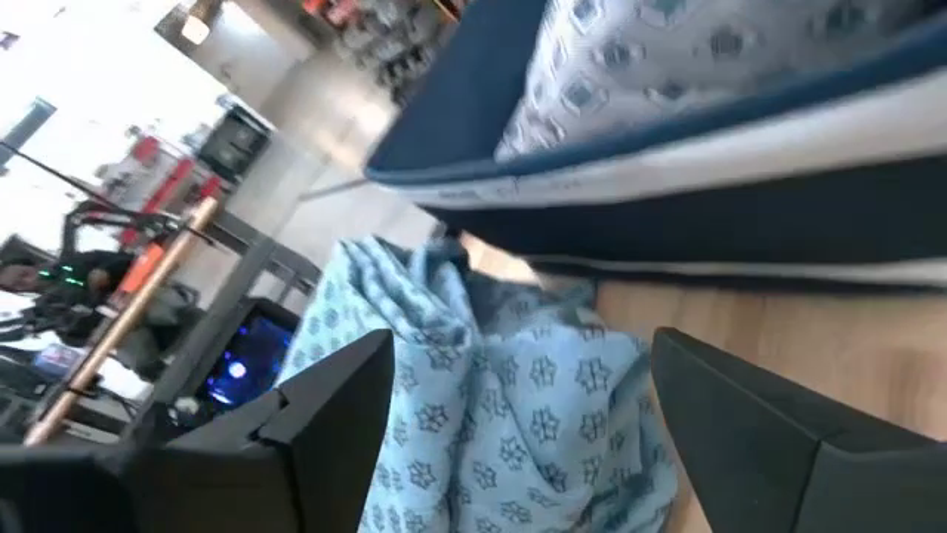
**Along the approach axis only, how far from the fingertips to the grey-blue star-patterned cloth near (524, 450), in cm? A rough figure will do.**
approximately 3 cm

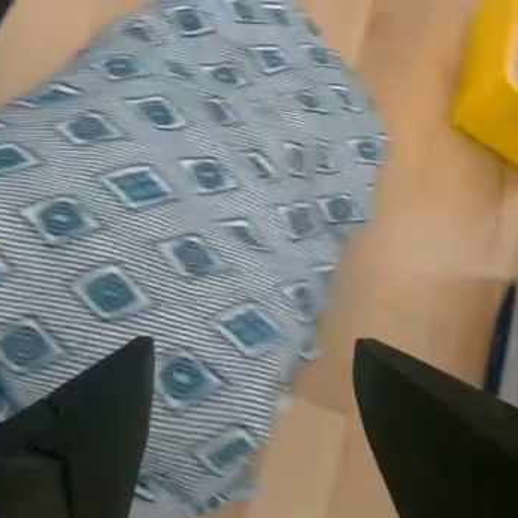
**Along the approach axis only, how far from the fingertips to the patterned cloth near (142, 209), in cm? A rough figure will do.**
approximately 8 cm

